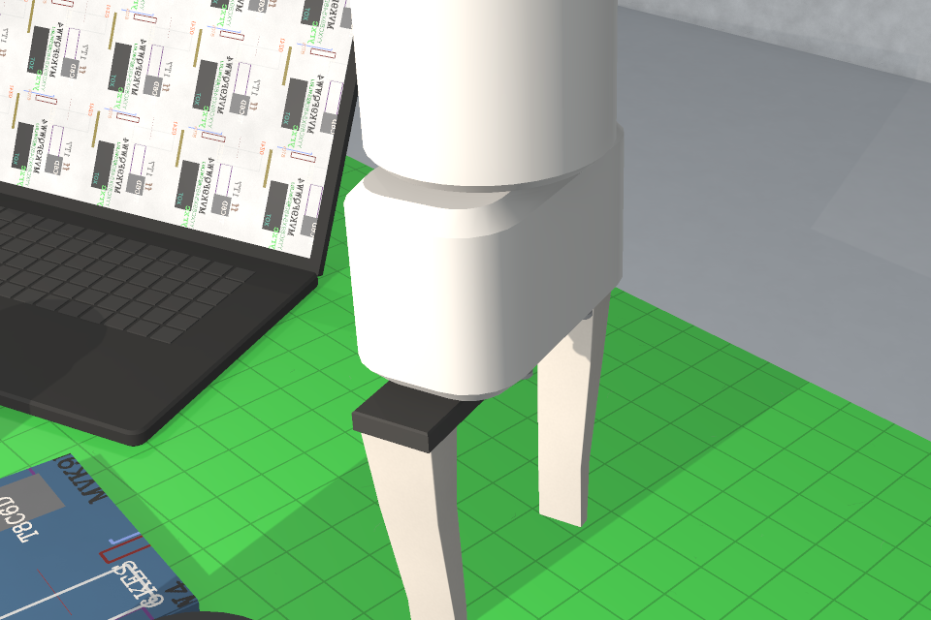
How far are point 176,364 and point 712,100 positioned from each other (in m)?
2.495

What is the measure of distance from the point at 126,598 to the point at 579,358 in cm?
38.7

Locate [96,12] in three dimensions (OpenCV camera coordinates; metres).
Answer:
(-0.288, -0.233, 1.066)

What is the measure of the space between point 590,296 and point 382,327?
0.198 ft

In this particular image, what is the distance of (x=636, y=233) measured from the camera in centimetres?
259.9

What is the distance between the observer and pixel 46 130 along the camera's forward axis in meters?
1.088

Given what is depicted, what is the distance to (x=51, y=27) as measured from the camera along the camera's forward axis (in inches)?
42.57

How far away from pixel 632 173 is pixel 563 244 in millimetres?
2533

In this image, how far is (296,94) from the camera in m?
1.011

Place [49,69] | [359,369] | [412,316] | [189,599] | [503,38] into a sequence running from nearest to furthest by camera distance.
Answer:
[503,38] → [412,316] → [189,599] → [359,369] → [49,69]

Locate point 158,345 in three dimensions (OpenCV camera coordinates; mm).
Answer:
(-206, 24, 919)

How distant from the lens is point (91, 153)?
3.525 ft

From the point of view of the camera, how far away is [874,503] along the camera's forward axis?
0.822 meters

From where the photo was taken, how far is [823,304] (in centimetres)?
239.3

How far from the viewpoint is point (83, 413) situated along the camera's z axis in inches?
33.37

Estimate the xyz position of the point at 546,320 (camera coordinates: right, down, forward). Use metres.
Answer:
(0.020, 0.003, 0.337)

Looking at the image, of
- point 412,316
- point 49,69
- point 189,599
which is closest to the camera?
point 412,316

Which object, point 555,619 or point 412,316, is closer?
point 412,316

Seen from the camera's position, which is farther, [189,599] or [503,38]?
[189,599]

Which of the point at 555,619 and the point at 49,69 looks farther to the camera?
the point at 49,69

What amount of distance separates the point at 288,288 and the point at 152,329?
10.8 cm

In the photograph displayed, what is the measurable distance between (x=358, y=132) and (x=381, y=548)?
226.3cm

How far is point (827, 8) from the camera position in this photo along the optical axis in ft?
11.319
